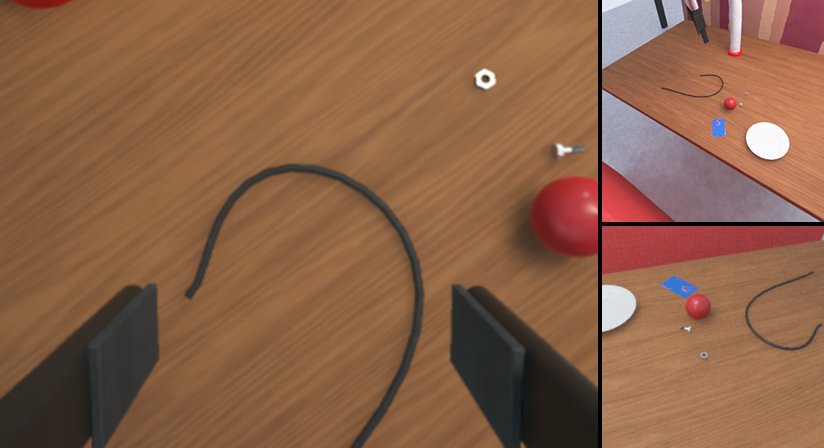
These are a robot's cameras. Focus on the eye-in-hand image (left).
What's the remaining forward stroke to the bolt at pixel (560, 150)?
10.1 in
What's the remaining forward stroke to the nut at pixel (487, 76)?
10.9 in
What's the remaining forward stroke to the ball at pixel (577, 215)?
8.0 in
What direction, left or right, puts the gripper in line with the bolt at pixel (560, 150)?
right
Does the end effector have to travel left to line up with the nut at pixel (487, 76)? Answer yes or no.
no
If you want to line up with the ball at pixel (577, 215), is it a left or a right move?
right
